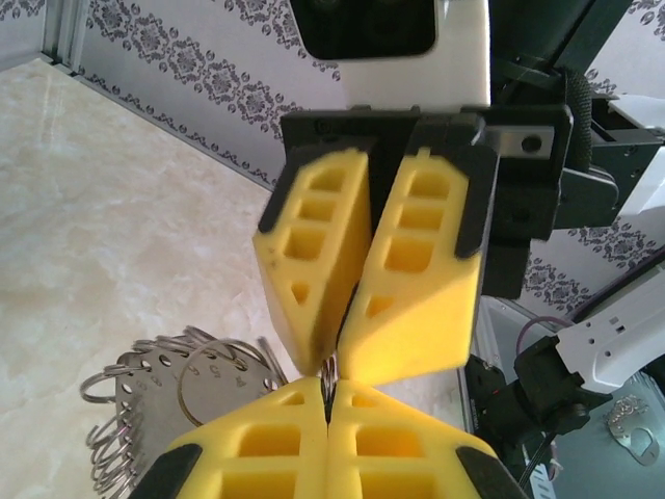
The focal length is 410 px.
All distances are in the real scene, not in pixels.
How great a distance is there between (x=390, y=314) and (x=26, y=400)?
31.8 cm

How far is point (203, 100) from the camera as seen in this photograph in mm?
656

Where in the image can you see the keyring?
(177, 379)

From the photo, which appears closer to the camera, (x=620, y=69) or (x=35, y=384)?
(x=35, y=384)

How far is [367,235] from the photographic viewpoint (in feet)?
0.42

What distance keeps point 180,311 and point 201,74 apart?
0.41 m

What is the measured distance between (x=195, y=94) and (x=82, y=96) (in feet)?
0.54

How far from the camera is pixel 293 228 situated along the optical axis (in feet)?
0.36

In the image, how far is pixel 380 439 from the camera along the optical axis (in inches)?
2.85

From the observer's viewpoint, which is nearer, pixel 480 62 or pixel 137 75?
pixel 480 62

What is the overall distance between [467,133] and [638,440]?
792mm

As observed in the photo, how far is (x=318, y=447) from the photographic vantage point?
0.06 metres

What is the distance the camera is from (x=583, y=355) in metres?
0.43

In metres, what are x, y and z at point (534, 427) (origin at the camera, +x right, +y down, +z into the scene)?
(0.244, 0.204, 0.472)

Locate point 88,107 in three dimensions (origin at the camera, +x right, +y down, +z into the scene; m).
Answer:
(-0.318, -0.195, 0.544)

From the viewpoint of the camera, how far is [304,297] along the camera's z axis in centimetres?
10.0

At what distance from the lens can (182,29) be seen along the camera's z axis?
59.9cm

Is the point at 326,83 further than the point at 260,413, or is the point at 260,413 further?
the point at 326,83
